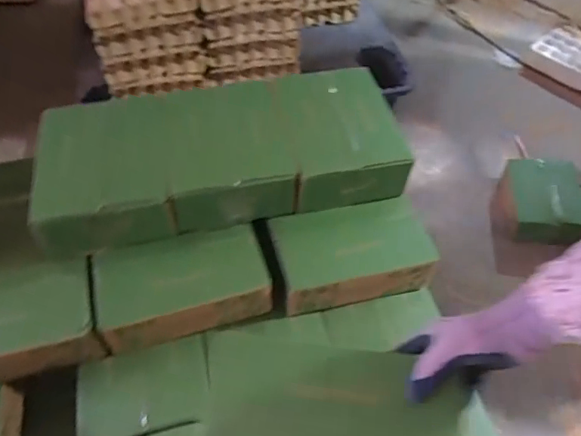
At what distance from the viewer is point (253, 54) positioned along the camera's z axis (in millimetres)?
1689

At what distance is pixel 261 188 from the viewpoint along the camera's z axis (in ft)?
2.51

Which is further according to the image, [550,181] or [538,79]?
[538,79]

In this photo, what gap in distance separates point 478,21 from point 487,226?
151.7 centimetres

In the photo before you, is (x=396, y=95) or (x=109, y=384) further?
(x=396, y=95)

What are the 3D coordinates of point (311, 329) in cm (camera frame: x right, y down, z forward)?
(3.5, 18.6, 80.6)

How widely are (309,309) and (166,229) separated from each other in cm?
26.3

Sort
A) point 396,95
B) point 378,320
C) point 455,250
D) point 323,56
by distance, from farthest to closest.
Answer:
1. point 323,56
2. point 396,95
3. point 455,250
4. point 378,320

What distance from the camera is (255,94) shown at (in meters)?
0.83

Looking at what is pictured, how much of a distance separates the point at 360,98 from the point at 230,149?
280 mm

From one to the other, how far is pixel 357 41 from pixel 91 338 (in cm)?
153.2

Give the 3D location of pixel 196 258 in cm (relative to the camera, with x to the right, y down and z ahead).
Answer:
(-14.9, 6.4, 77.4)

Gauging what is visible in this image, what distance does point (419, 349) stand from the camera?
52.7cm

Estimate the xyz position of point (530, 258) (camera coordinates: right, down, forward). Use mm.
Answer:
(672, 115, 1361)

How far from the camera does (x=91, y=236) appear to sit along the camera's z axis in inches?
29.06

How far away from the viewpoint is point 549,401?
1139mm

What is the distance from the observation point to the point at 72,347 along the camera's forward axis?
0.71 meters

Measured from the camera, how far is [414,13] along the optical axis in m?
2.40

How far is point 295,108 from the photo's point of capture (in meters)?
0.87

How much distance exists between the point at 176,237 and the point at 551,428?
3.154ft

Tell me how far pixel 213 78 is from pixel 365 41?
0.61 m

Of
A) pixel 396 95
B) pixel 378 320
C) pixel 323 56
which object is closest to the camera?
pixel 378 320

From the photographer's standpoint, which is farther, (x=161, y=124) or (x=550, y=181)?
(x=550, y=181)
